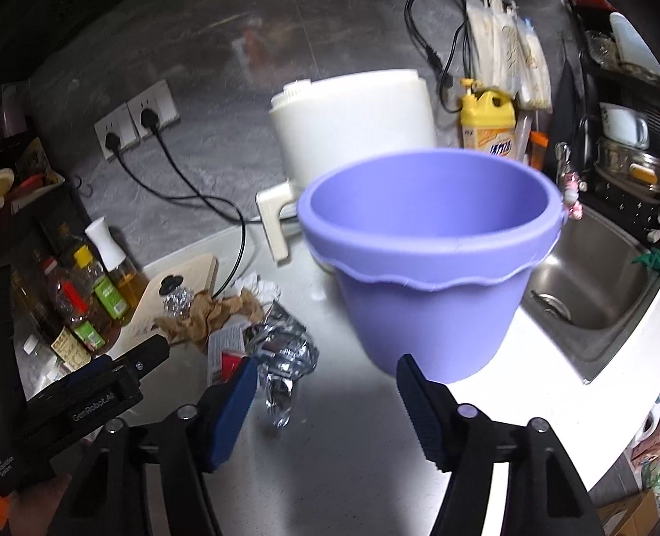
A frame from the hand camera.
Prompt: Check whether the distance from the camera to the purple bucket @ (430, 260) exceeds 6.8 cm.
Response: yes

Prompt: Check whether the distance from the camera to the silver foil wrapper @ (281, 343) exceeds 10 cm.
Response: yes

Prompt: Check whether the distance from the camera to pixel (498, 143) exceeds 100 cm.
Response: no

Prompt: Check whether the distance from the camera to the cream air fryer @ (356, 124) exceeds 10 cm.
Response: yes

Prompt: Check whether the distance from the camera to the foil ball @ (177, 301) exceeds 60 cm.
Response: no

